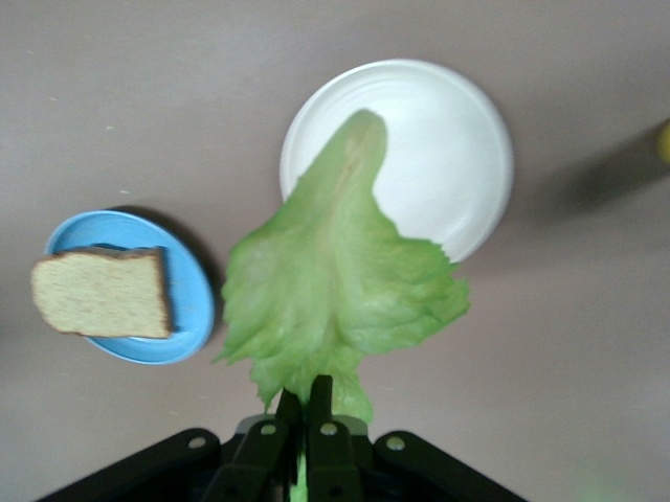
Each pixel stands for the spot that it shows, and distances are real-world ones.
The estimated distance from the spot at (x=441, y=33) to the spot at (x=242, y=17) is 0.169 metres.
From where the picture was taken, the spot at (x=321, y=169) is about 0.142 metres away.
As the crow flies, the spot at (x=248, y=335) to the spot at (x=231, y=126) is 0.299 metres.
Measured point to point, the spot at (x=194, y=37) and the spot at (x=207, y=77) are 0.035 metres apart.
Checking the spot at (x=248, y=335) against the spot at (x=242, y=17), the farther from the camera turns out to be the spot at (x=242, y=17).
